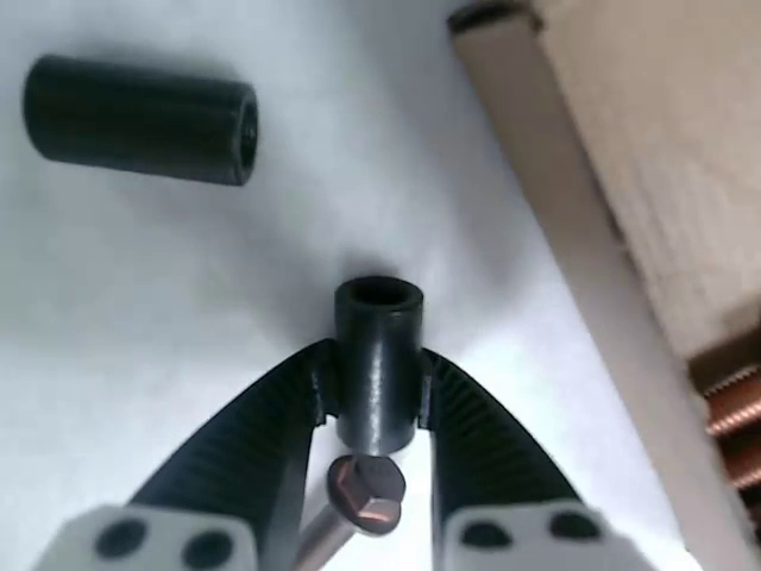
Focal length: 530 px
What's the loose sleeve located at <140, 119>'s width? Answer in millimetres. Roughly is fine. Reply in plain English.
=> The real width of the loose sleeve located at <140, 119> is roughly 16mm.
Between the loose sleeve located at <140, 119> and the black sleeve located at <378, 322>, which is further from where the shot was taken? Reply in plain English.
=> From the camera's viewpoint, the farther of the black sleeve located at <378, 322> and the loose sleeve located at <140, 119> is the black sleeve.
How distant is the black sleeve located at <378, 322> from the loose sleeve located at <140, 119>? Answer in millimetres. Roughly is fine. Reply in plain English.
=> The Euclidean distance from the loose sleeve located at <140, 119> to the black sleeve located at <378, 322> measures 52mm.
